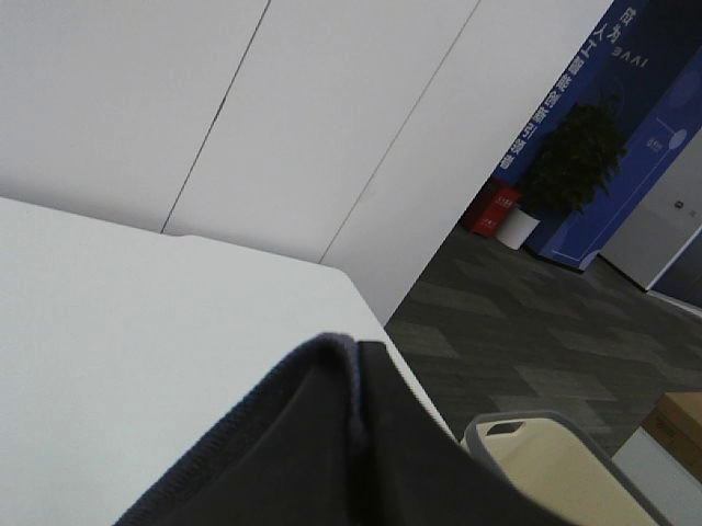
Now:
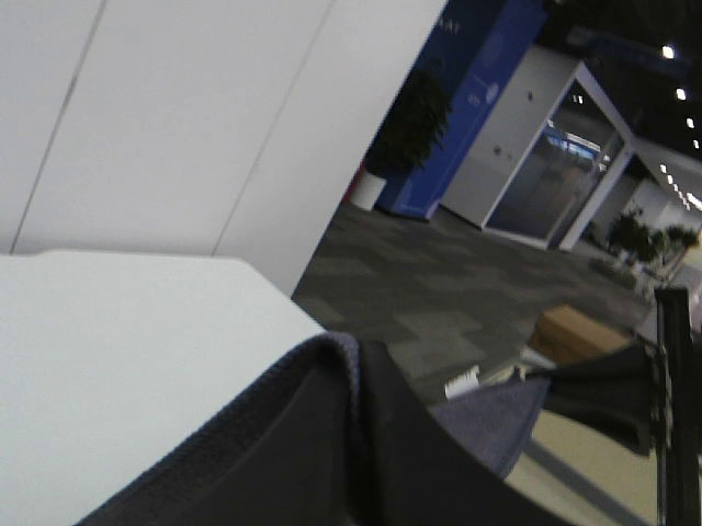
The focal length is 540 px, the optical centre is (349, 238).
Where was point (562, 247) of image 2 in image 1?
out of view
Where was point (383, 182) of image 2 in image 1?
[535, 222]
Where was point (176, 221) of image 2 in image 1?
[292, 229]
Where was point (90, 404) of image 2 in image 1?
[179, 355]
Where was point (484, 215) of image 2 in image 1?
[652, 276]
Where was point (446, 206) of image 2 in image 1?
[608, 259]
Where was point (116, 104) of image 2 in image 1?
[255, 128]
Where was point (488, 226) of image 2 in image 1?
[655, 289]
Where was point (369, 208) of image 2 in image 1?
[515, 248]
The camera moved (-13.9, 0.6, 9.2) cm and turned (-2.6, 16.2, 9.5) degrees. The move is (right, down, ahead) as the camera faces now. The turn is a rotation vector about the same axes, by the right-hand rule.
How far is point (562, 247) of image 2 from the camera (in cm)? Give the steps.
In image 1: out of view, so can't triangulate
Depth by eye ≈ 680.9 cm
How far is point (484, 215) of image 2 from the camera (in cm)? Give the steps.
In image 1: (652, 276)
Lens distortion: small
With the camera's turn undone = (652, 276) rotated by (2.6, -16.2, -9.5) degrees = (475, 215)
Disparity in x = 475 − 484 = -9 px, too small to triangulate
Depth by eye ≈ 697.5 cm
